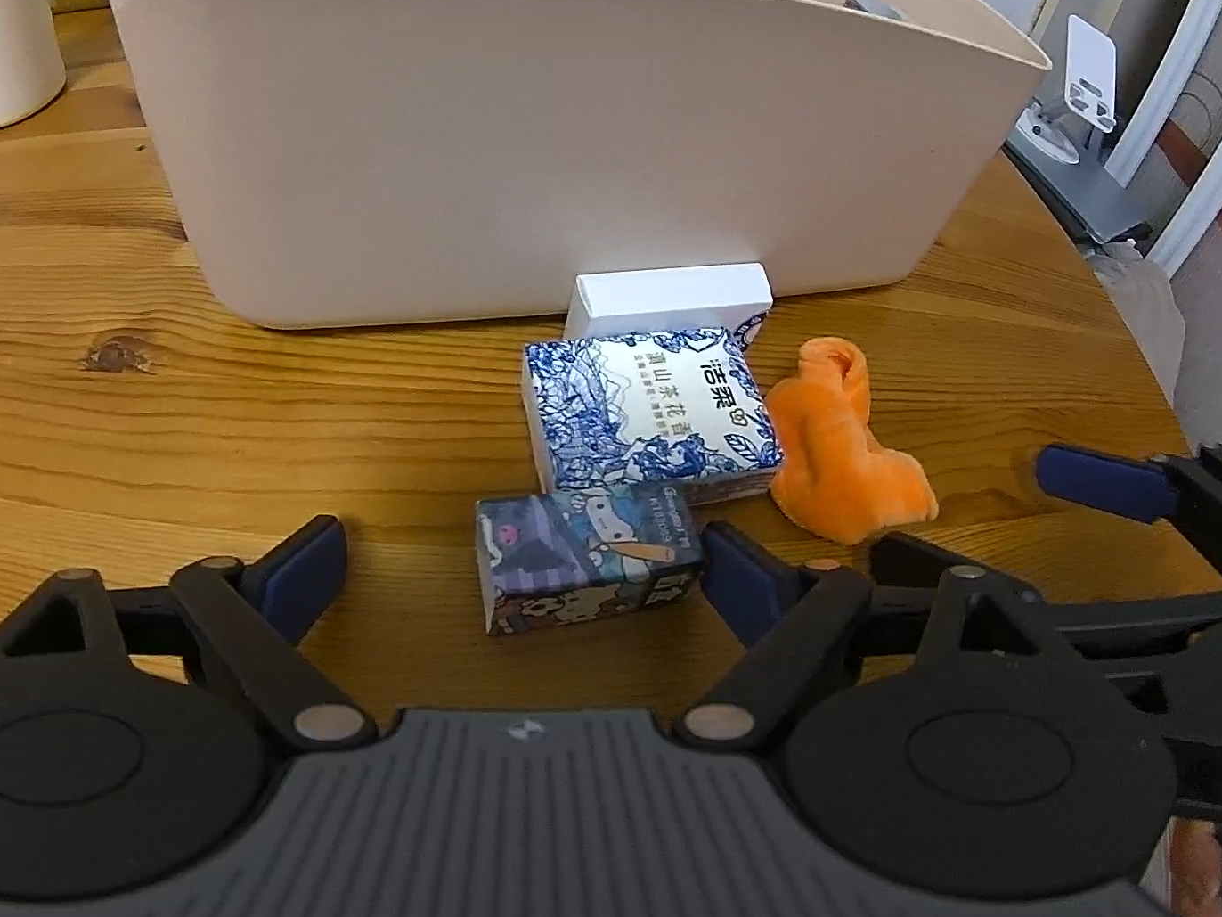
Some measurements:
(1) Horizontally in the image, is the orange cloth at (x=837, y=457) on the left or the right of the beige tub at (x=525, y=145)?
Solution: right
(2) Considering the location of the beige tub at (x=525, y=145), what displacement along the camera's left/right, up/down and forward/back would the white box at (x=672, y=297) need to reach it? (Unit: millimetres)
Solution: left by 41 millimetres, then up by 29 millimetres, then back by 41 millimetres
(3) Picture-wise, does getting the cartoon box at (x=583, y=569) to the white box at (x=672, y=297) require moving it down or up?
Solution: up
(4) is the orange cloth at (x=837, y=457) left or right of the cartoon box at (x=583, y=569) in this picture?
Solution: right
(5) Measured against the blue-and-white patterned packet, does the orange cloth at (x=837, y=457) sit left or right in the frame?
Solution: right
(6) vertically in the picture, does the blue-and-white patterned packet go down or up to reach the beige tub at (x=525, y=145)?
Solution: up
